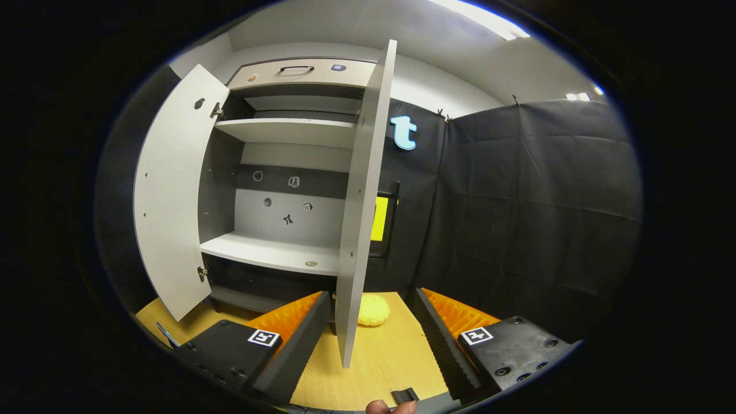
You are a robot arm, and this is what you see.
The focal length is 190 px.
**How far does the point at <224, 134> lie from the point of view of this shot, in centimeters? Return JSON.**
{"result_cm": 44.8}

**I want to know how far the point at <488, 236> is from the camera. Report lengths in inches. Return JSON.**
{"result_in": 31.8}

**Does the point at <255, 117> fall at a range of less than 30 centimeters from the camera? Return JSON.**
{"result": false}

